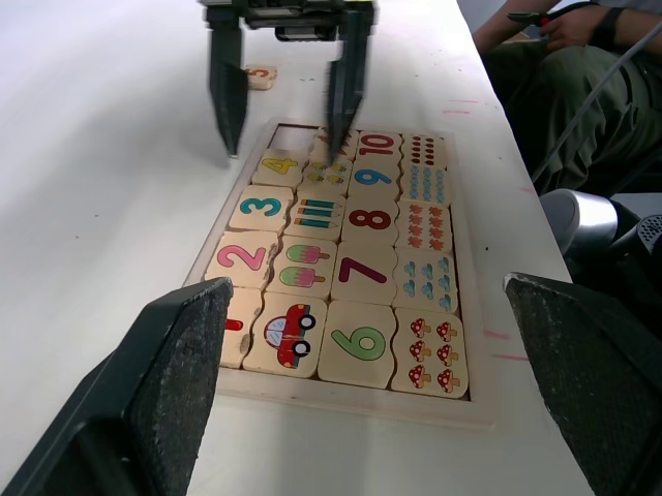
* **more distant: the point at (124, 346) or the point at (136, 140):** the point at (136, 140)
* **distance between the point at (124, 346) and the point at (232, 473):** 9 centimeters
* **viewer distance to the point at (397, 445):** 14 centimeters
